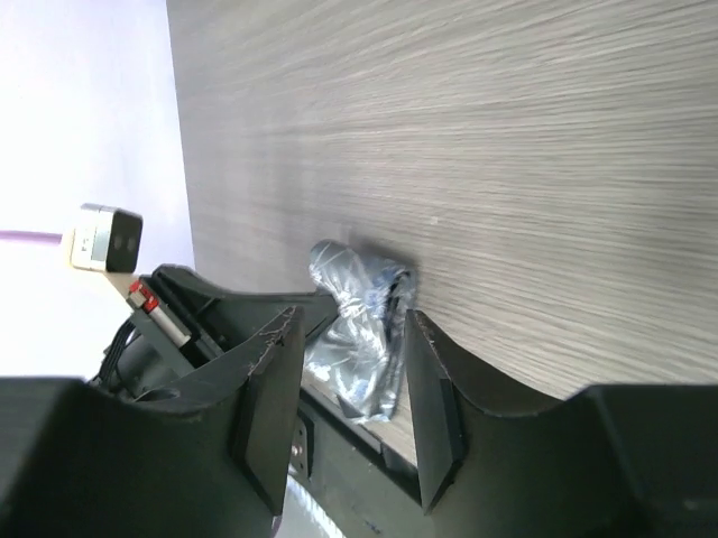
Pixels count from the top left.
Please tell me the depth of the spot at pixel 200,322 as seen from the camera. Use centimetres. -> about 27.7 centimetres
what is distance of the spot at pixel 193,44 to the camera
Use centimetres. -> about 50.4 centimetres
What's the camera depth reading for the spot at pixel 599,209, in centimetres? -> about 17.9 centimetres
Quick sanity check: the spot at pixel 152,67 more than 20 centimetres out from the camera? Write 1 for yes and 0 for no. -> 1
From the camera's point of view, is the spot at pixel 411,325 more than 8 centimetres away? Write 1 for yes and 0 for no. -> 1
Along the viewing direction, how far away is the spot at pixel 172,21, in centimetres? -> about 55.2 centimetres
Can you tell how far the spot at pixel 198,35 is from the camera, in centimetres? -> about 49.0 centimetres
